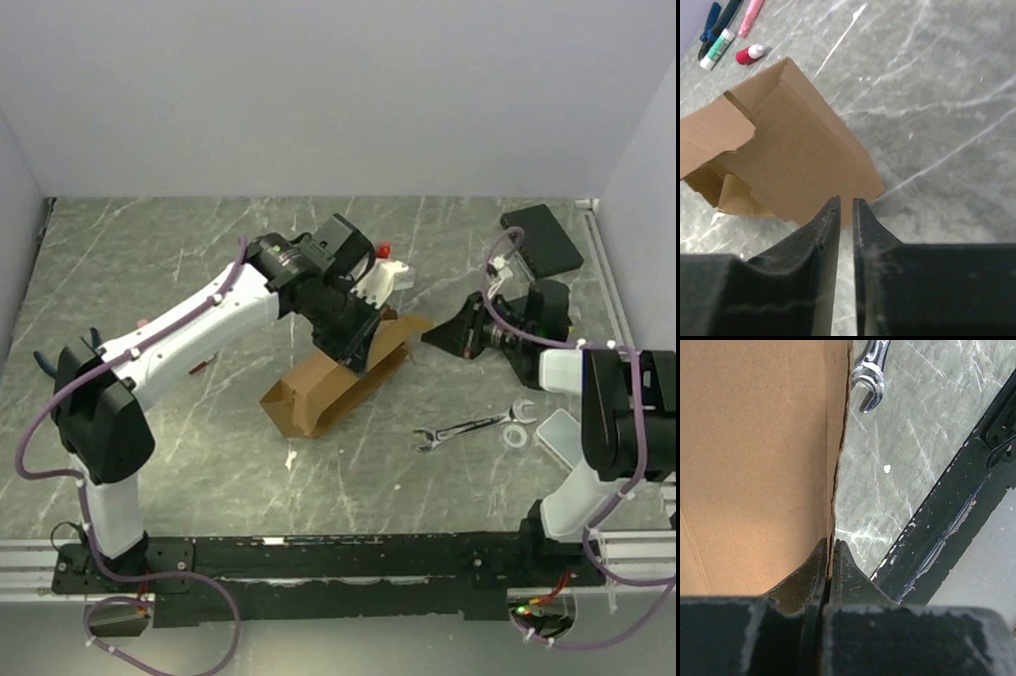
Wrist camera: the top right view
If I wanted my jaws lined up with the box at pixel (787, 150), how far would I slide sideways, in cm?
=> left: 3.4 centimeters
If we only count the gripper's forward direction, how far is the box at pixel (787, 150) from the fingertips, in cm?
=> 3.3 centimeters
